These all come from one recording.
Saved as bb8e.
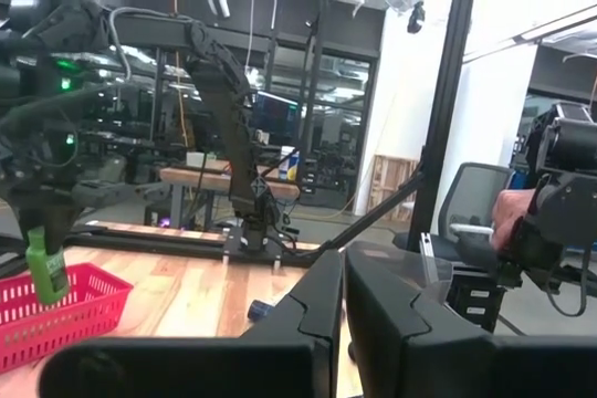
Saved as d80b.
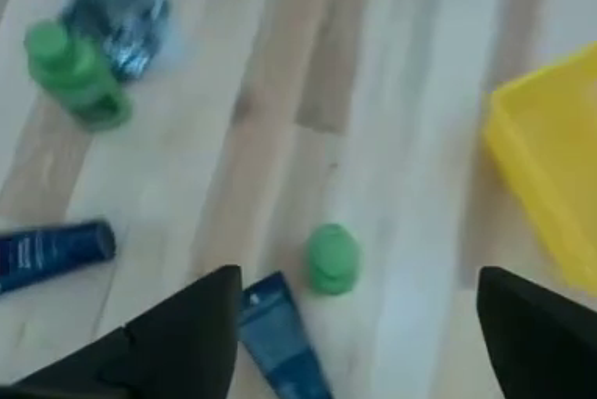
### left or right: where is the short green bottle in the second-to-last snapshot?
left

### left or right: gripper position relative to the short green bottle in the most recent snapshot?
right

